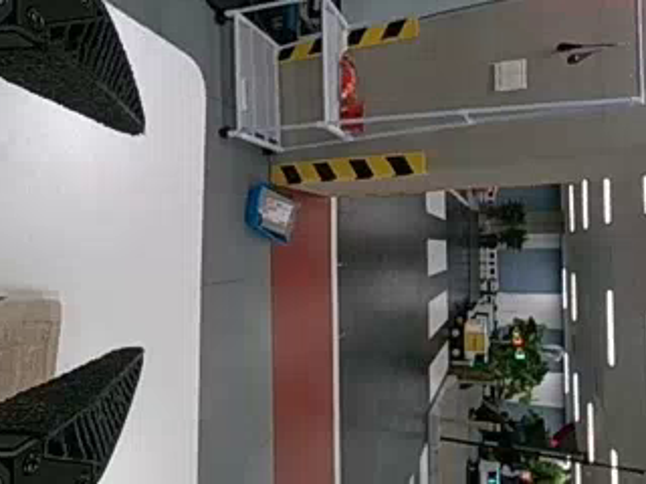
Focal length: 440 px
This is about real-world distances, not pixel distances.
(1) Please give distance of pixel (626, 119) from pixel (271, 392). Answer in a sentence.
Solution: Pixel (626, 119) and pixel (271, 392) sit about 1.96 m from each other.
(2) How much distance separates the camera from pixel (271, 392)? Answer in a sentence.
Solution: Pixel (271, 392) is at a depth of 2.24 m.
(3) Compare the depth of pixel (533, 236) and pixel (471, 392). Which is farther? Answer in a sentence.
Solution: When pixel (533, 236) and pixel (471, 392) are compared by camera distance, the farther is pixel (533, 236).
